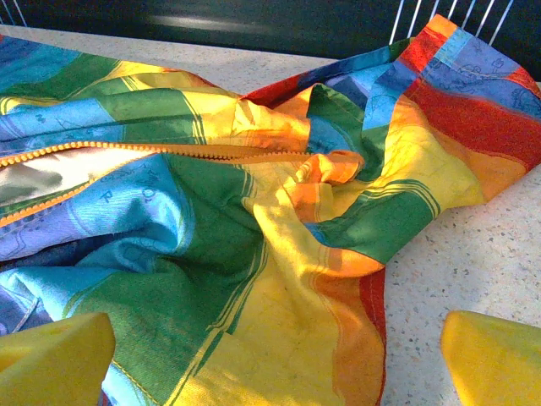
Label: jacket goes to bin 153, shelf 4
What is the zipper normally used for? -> It is used to fasten two edges of fabric together and open them again.
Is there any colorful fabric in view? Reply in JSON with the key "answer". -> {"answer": "yes"}
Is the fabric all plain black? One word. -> No
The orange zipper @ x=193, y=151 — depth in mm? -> 218
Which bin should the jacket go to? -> The jacket should go to bin 153.
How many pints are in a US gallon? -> There are 8 pints in a US gallon.
